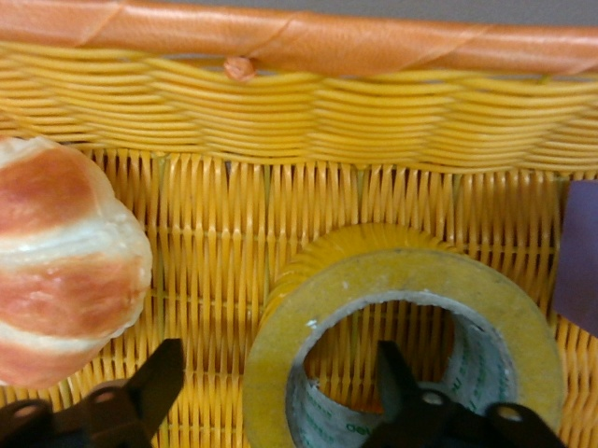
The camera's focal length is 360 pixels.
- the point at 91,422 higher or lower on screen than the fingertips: Lower.
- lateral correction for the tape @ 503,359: Right.
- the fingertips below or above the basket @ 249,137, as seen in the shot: Below.
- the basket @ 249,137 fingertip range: 0.101 meters.
